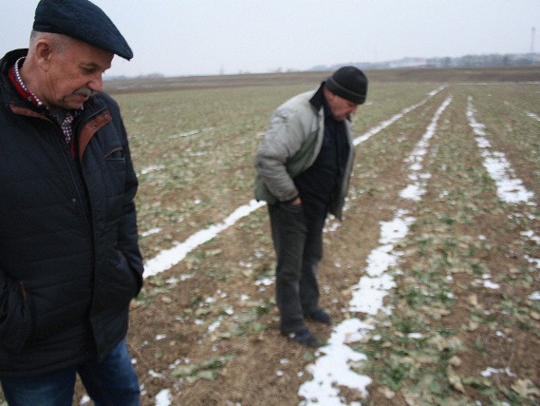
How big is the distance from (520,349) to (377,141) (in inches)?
424

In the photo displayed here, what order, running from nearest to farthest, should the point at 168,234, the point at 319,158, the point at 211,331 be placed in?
1. the point at 319,158
2. the point at 211,331
3. the point at 168,234

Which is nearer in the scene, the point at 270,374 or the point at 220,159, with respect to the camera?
the point at 270,374

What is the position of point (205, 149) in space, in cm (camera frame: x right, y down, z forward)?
(-212, -175, 1280)

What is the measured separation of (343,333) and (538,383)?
5.51 ft

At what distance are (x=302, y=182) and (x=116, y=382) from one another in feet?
6.83

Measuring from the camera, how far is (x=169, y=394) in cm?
327

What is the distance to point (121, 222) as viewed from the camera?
2064 millimetres

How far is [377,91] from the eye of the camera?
4269cm

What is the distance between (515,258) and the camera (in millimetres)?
5468

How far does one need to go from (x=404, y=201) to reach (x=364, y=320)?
14.1 ft

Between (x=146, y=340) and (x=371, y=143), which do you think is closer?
(x=146, y=340)

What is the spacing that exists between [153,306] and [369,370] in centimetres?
248

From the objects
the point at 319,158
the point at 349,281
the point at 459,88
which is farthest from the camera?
the point at 459,88

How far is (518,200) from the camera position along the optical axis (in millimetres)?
7750

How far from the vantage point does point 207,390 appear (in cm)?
330

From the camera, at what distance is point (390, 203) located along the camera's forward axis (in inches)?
308

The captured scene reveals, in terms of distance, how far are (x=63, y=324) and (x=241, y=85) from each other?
7295 cm

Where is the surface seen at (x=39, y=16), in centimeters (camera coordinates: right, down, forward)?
(-90, -73, 151)

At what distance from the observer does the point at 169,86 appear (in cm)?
7049

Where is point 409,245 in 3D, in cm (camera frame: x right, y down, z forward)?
(211, 65, 591)

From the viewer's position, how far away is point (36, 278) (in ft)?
5.52

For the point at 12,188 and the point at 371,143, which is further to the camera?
the point at 371,143
